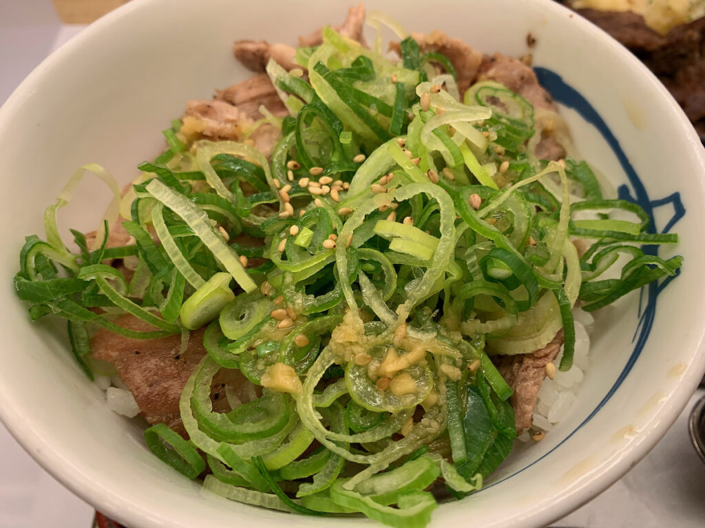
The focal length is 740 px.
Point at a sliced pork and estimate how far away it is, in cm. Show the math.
Pixel: (527, 379)
Edge pixels: (517, 431), (560, 329)
Span in pixels = √((560 − 517)² + (431 − 329)²) = 111 px
Actual span ≈ 2.4 cm
Depth = focal length × actual span ÷ span in pixels = 740 × 2.4 ÷ 111 = 16.0 cm
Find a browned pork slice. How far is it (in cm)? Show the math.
Pixel: (160, 371)
Edge pixels: (92, 339), (246, 401)
Span in pixels = √((246 − 92)² + (401 − 339)²) = 166 px
Actual span ≈ 3.8 cm
Depth = focal length × actual span ÷ span in pixels = 740 × 3.8 ÷ 166 = 16.9 cm
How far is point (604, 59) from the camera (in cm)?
19.5
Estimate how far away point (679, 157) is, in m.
0.174
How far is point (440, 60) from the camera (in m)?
0.205
